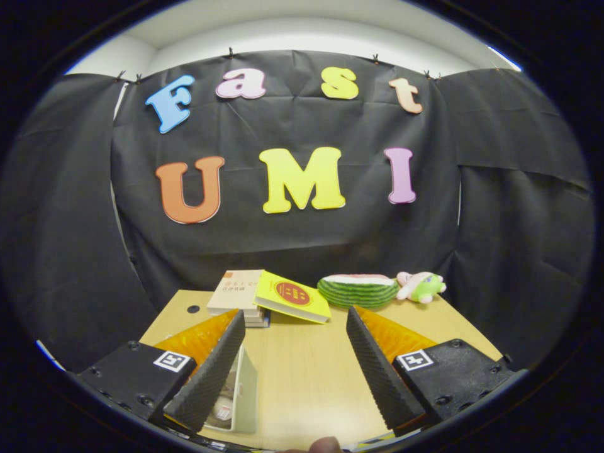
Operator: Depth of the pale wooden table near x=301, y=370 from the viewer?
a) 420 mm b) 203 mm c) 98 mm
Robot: a)
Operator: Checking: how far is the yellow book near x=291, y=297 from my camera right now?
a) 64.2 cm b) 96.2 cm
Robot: a)
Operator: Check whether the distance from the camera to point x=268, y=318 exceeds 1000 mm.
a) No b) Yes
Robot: a)
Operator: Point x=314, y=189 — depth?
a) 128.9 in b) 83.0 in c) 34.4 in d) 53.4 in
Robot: c)
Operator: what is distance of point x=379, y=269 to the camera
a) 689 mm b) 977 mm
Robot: b)
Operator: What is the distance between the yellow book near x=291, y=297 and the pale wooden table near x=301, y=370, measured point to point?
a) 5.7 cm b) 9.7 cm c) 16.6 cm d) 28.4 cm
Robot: d)
